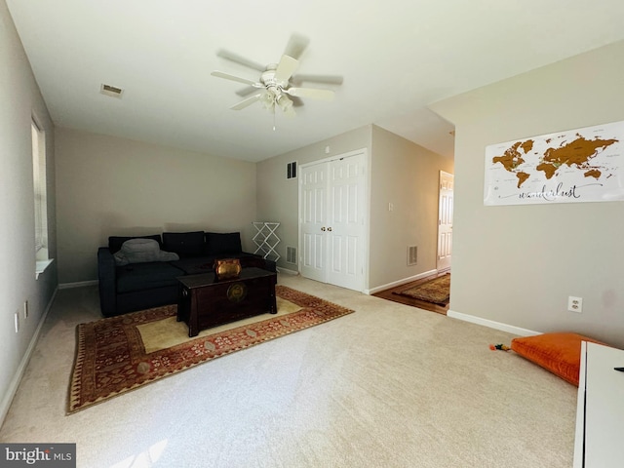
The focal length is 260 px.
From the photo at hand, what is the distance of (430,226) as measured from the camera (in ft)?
15.2

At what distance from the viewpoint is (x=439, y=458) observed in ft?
3.69

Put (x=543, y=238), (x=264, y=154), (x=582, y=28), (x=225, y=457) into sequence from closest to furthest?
1. (x=225, y=457)
2. (x=582, y=28)
3. (x=543, y=238)
4. (x=264, y=154)

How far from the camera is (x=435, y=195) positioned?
15.3ft

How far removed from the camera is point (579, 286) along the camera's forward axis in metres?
2.09

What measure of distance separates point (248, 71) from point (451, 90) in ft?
6.66

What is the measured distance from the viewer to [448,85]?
8.27ft

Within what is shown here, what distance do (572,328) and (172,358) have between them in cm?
320

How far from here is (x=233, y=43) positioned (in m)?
1.96

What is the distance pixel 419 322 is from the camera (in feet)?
8.70

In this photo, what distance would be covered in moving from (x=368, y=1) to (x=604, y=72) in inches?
76.9

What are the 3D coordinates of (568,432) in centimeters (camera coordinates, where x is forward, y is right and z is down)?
(127, 127, 98)

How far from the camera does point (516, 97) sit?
7.73 ft

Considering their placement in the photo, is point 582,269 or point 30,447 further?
point 582,269

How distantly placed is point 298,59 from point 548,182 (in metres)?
2.38

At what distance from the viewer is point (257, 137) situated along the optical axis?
412 cm

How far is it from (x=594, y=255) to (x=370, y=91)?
2.41 metres

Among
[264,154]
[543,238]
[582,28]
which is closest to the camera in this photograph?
[582,28]

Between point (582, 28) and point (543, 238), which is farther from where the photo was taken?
point (543, 238)

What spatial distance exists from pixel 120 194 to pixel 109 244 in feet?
2.94

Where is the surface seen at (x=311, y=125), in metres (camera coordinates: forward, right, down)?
(3.58, -0.01, -1.52)

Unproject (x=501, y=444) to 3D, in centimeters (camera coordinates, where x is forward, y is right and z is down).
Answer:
(120, 89, 99)

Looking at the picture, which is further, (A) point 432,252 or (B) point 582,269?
(A) point 432,252
